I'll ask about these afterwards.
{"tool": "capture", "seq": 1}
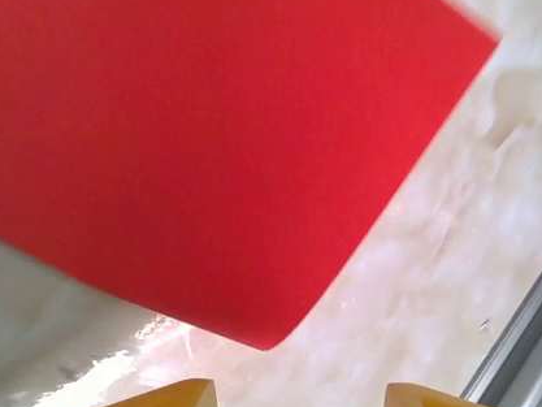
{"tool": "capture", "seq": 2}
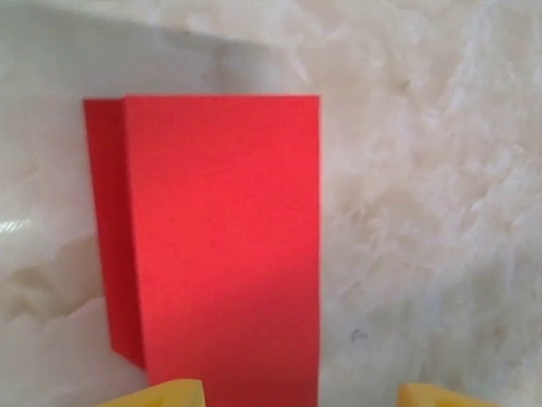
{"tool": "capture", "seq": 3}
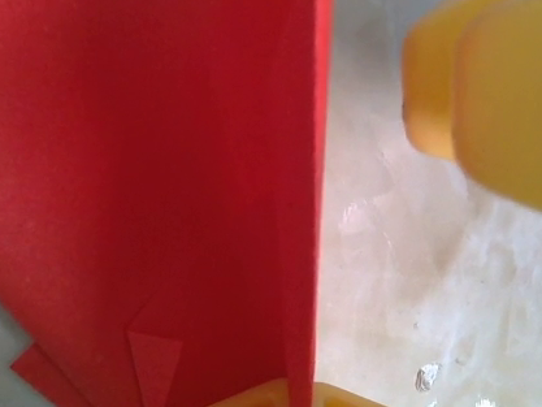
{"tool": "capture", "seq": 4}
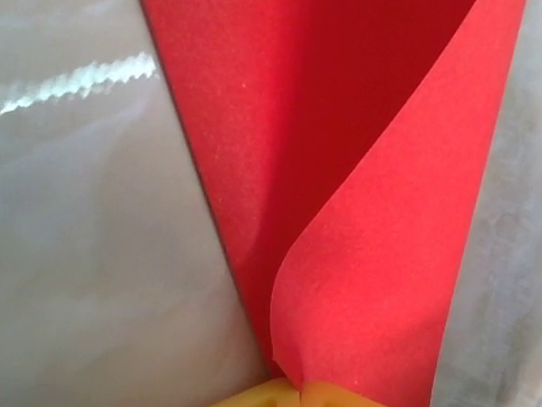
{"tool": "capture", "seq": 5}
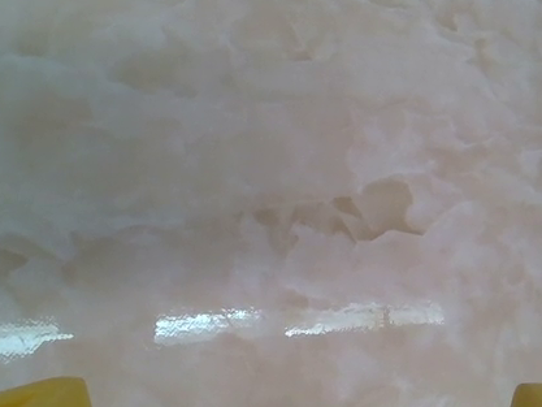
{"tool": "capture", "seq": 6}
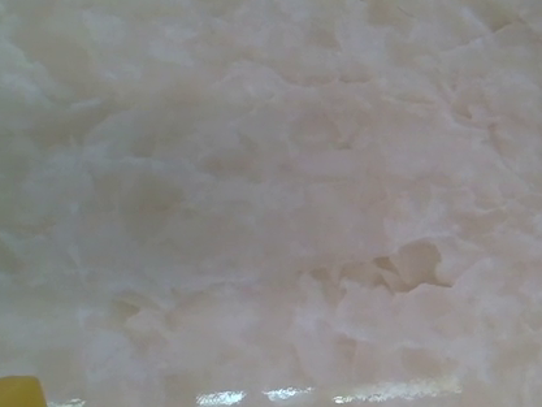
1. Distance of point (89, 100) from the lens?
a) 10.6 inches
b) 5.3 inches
a
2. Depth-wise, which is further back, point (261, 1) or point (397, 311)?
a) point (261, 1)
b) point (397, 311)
a
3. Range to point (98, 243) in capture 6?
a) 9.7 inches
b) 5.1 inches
a
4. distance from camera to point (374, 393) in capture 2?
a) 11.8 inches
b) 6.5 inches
a
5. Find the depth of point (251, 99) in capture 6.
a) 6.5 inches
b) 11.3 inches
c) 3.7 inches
b
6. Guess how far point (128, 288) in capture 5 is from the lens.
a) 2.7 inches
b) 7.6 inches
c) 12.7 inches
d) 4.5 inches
b
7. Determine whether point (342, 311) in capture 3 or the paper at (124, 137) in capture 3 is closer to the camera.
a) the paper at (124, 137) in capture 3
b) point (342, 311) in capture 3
a
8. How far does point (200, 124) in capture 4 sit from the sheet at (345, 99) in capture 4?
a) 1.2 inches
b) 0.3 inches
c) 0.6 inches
a
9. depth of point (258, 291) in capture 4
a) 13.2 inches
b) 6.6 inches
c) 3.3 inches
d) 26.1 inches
c
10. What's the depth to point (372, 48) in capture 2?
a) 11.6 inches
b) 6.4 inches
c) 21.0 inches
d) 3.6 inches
a
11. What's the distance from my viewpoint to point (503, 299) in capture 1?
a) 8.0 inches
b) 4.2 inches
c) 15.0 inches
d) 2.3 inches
a
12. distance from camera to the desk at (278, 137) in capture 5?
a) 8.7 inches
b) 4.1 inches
a
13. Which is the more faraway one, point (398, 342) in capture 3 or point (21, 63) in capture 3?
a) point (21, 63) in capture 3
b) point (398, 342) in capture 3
b
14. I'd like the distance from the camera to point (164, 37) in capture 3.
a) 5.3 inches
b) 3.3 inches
b
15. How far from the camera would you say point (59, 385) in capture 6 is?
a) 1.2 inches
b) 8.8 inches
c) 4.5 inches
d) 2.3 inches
b
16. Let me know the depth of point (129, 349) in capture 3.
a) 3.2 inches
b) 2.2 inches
a
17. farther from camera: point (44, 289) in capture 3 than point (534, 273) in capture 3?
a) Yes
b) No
b
